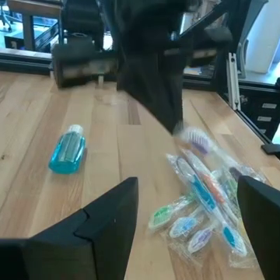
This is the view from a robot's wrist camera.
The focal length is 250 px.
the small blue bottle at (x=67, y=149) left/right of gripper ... Left
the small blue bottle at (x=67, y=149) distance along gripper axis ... 8.1 in
